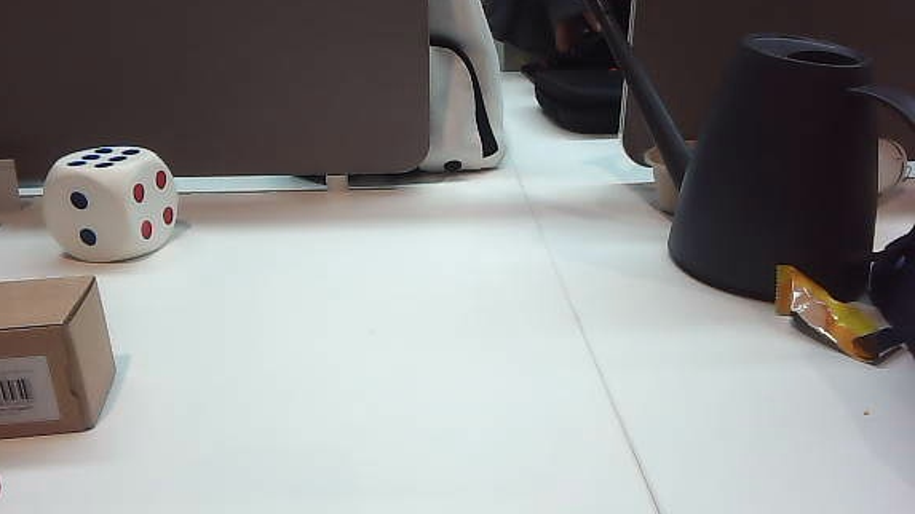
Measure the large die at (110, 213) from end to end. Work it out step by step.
True span ~ 10.4 cm
Endpoints: (110, 146), (110, 260)
Span in pixels = 260 - 146 = 114 px
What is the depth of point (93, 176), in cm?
59.1
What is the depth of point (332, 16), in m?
0.706
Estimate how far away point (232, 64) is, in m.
0.725
